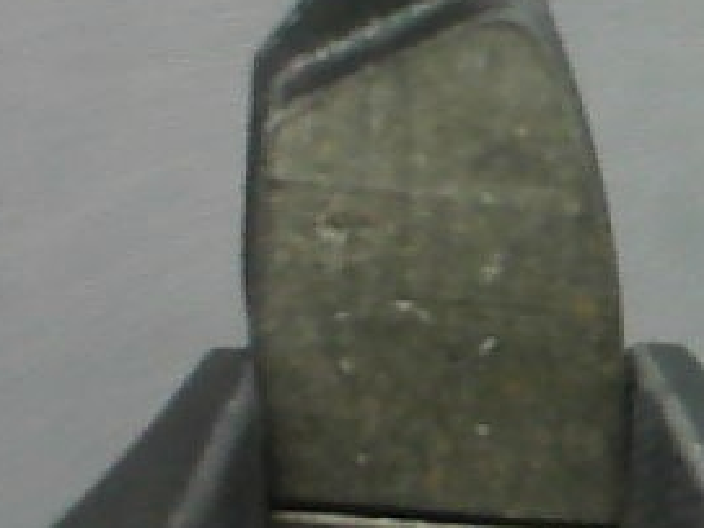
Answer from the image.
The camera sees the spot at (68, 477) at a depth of 30.6 centimeters.
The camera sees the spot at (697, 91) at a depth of 36.9 centimeters.
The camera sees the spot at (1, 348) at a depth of 31.3 centimeters.
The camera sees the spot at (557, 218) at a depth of 11.6 centimeters.
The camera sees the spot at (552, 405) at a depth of 11.9 centimeters.
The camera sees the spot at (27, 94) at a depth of 33.6 centimeters.
